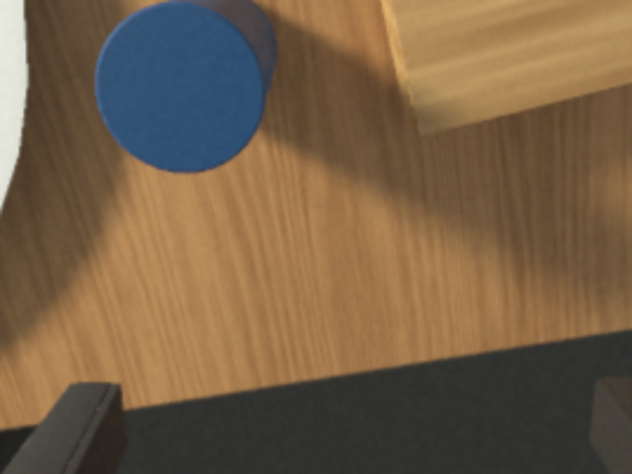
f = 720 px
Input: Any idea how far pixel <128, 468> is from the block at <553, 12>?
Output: about 39.2 in
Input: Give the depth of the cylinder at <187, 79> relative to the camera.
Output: about 5.2 in
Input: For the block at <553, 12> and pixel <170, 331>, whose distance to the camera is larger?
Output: pixel <170, 331>
